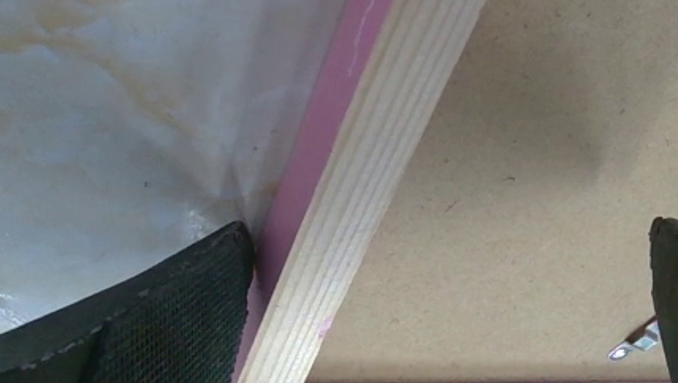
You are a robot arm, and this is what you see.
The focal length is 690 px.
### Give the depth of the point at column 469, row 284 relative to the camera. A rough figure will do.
18 centimetres

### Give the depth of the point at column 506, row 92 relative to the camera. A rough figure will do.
14 centimetres

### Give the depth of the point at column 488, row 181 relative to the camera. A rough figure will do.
16 centimetres

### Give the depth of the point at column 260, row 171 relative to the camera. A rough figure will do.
15 centimetres

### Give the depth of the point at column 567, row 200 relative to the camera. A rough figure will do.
16 centimetres

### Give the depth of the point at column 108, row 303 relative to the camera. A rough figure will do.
10 centimetres

